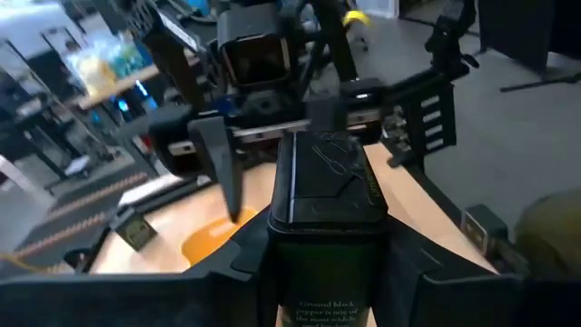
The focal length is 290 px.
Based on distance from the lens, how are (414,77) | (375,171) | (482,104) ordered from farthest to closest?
(482,104), (414,77), (375,171)

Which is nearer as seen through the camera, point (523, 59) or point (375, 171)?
point (375, 171)

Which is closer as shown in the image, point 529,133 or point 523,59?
point 529,133

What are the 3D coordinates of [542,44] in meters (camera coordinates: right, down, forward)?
(1.575, -0.766, 1.838)

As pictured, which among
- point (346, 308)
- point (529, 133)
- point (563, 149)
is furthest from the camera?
point (529, 133)

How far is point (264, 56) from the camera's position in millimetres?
210

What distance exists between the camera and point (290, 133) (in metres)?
0.113

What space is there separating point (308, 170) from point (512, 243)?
1.156 feet

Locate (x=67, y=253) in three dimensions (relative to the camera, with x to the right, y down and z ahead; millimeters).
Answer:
(-547, 212, 706)

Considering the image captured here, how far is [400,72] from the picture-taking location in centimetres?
273.4

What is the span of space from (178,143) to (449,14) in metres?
0.691

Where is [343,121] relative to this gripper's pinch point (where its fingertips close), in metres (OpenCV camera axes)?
(0.027, -0.052, 0.104)

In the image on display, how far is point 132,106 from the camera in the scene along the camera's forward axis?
240.0cm

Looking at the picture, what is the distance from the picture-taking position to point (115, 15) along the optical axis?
2.370 meters

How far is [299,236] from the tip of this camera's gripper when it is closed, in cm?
3.3

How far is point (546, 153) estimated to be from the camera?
1433mm

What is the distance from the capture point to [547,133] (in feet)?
5.014

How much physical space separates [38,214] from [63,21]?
2.415m

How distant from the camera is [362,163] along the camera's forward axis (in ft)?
0.316

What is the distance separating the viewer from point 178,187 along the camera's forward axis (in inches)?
31.35

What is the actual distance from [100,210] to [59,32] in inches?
98.17

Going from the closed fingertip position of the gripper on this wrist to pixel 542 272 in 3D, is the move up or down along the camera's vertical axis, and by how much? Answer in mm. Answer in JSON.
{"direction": "down", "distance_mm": 95}

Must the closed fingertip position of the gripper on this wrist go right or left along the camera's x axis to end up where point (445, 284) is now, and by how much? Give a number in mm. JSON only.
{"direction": "right", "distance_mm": 17}

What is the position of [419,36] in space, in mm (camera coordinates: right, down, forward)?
(1411, -1440, 3247)

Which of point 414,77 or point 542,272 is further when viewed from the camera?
point 414,77

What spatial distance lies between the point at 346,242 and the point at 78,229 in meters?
3.402

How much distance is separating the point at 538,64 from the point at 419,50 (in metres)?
1.210
